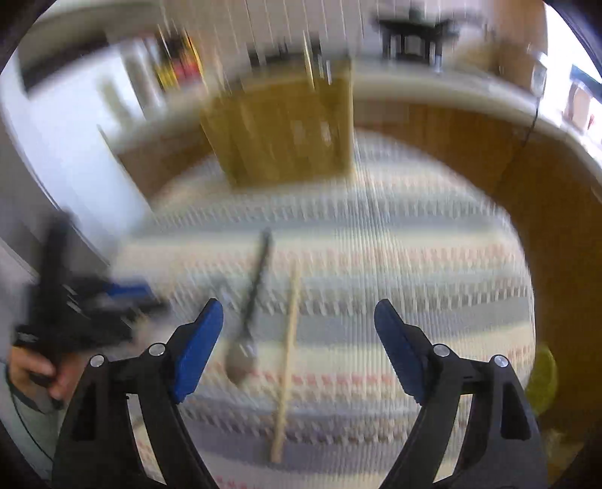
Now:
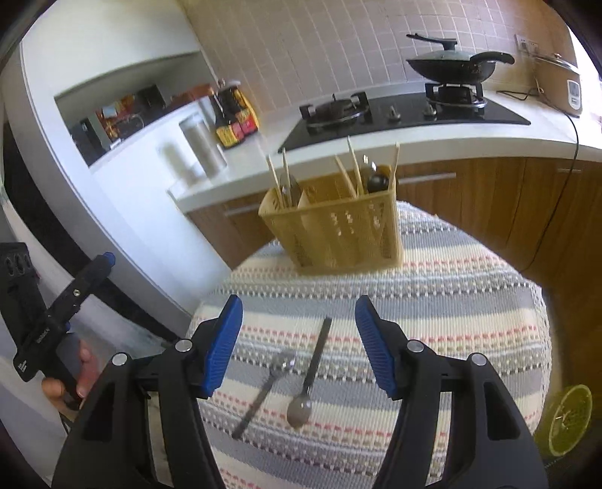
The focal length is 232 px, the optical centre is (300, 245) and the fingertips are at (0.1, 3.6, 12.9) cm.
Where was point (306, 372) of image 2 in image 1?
[246, 307]
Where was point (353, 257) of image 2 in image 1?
[298, 166]
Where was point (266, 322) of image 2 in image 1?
[197, 252]
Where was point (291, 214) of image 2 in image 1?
[232, 109]
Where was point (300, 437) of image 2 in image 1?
[248, 399]
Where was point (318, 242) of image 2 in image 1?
[260, 147]
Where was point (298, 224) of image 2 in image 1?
[238, 122]
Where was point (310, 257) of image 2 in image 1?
[247, 167]
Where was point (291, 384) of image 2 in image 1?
[228, 323]
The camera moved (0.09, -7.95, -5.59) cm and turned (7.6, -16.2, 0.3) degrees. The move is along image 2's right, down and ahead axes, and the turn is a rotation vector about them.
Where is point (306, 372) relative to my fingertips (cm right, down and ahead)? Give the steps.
Match in image 1: (246, 307)
Lens distortion: too large to triangulate
Depth by eye ~ 28.4 cm
Right of the camera ~ 0.8 cm
Down from the camera ~ 17.5 cm
Offset = (right, down, depth) - fingertips = (0.8, 17.5, 28.4) - (0.1, 3.6, 12.9) = (0.7, 13.9, 15.5) cm
Would closing now pinch that exact spot? no
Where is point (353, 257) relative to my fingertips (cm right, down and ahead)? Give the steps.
Match in image 1: (298, 166)
Lens distortion: small
Corrected for the turn = (298, 166) rotated by (-7.6, 16.2, -0.3) degrees = (364, 197)
Parallax in y = 197 - 257 = -60 px
Pixels from centre = 197 - 245 = -48 px
Depth = (focal length * move down - pixels from centre * move ahead) / parallax = (232 * (-7.95) - (-48) * (-5.59)) / (-60) = (-1844.4 - 268.32) / (-60) = -2112.72 / (-60) = 35.2 cm
Right of the camera = (x - centre x) * depth / focal length = (353 - 300) * 35.2 / 232 = 8.0 cm
Down from the camera = (y - centre y) * depth / focal length = (257 - 245) * 35.2 / 232 = 1.8 cm
Offset = (right, down, depth) - fingertips = (8.0, 1.8, 35.2) - (0.1, 3.6, 12.9) = (7.9, -1.8, 22.3) cm
Would closing now pinch that exact spot? no
